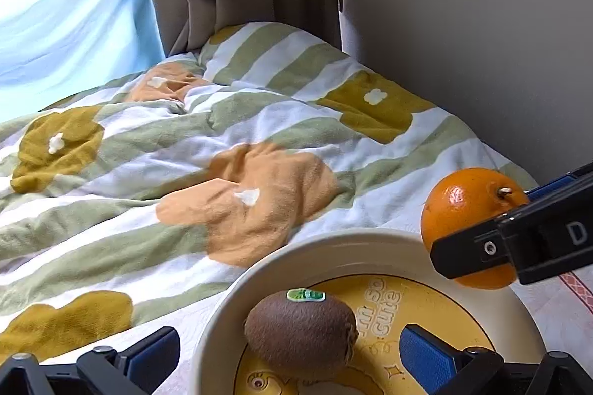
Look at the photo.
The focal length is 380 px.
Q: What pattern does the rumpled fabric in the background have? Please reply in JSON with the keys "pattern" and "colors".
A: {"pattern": "stripes with large flowers", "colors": ["green", "white", "mustard yellow", "peach orange"]}
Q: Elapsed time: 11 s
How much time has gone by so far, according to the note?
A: 11 seconds have gone by.
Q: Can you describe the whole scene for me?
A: A brown kiwi with a little sticker sits on a cream plate that has a yellow printed centre, while a small orange is up at the right next to a black gripper part. Black gripper fingers with blue pads reach in from the bottom edge. Behind the plate is rumpled fabric with green and white stripes and big flowers, with a grey surface and something light blue further back.
Q: How far off is the brown kiwi seen at (301, 336) from the orange seen at (461, 203)?
A: 10 centimetres
Q: What's the grasp width for the brown kiwi seen at (301, 336)?
A: 6 centimetres
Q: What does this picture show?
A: It shows a kiwi on a cream plate and a small orange by a black gripper part, with a flowery striped fabric behind them.
